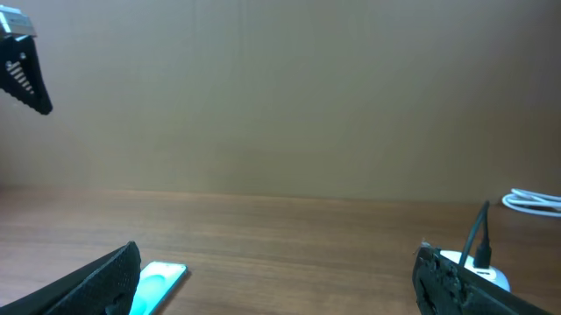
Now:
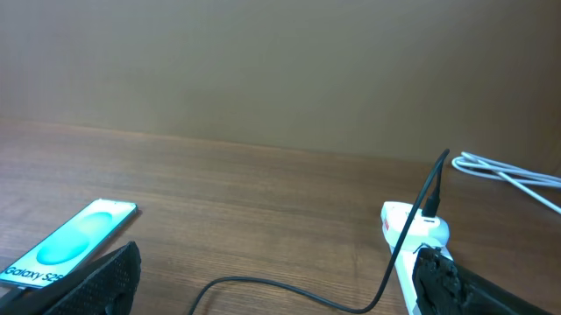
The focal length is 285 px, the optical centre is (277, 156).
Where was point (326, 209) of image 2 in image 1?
[371, 262]
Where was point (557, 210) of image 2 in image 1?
out of view
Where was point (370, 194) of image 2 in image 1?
[413, 242]
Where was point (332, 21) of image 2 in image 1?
[356, 76]
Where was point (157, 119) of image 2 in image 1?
[200, 179]
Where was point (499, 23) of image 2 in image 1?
[526, 59]
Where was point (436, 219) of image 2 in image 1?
[491, 270]
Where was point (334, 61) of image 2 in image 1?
[362, 112]
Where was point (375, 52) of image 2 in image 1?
[402, 100]
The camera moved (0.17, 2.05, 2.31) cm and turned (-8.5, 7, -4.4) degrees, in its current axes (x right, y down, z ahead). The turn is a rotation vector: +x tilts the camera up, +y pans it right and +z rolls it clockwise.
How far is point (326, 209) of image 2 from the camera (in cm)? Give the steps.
In image 1: (371, 262)
Lens distortion: small
With the camera's turn undone = (371, 262) rotated by (8.5, -7, 4.4) degrees = (324, 219)
Disparity in y = 219 − 209 = 10 px
Pixels from centre = 219 − 156 = 63 px
Depth = (focal length × move down − pixels from centre × move ahead) ÷ disparity = (285 × 2.05 − 63 × 2.31) ÷ 10 = (584.25 − 145.53) ÷ 10 = 438.72 ÷ 10 = 43.9 cm
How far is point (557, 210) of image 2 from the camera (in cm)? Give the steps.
In image 1: out of view, so can't triangulate
Estimated depth ≈ 46.9 cm
